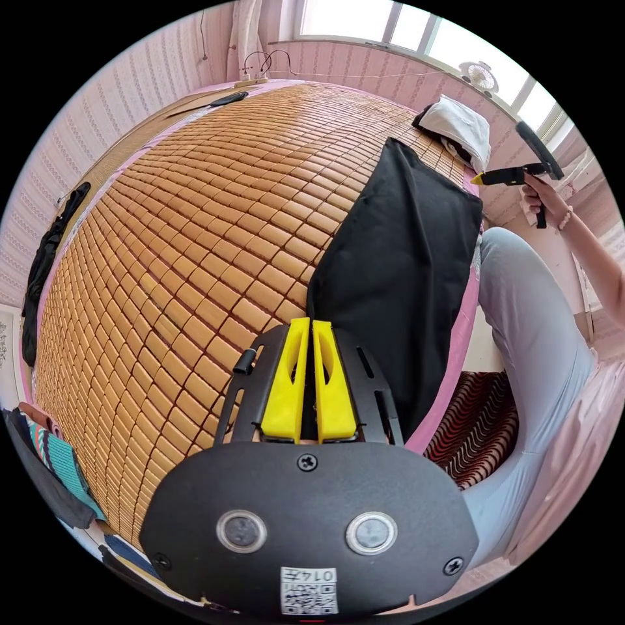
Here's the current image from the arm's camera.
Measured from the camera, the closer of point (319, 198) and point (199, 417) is point (199, 417).
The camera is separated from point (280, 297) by 8 inches.
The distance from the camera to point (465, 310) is 9 inches.
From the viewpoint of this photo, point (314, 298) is 8 inches away.
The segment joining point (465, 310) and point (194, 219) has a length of 17 inches.
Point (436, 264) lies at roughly 9 inches from the camera.
